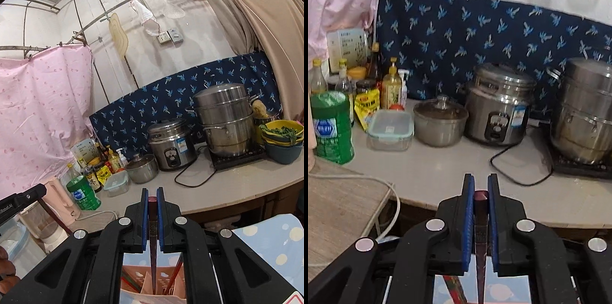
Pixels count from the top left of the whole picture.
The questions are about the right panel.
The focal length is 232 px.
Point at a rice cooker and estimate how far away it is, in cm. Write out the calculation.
Location: (500, 105)
Edges: (466, 99), (529, 113)
Span in the image = √((529 − 466)² + (113 − 99)²) = 65 px
Actual span ≈ 22.3 cm
Distance from the camera = focal length × actual span ÷ span in the image = 232 × 22.3 ÷ 65 = 79.6 cm
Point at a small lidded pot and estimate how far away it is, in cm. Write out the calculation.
Location: (441, 120)
Edges: (414, 123), (466, 120)
Span in the image = √((466 − 414)² + (123 − 120)²) = 52 px
Actual span ≈ 17.6 cm
Distance from the camera = focal length × actual span ÷ span in the image = 232 × 17.6 ÷ 52 = 78.5 cm
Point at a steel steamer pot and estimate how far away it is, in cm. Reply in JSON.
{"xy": [596, 109], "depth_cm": 63.8}
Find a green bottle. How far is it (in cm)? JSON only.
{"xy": [332, 126], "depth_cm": 50.3}
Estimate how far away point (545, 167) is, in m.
0.75
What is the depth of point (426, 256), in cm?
6.3
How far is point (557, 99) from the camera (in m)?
0.77
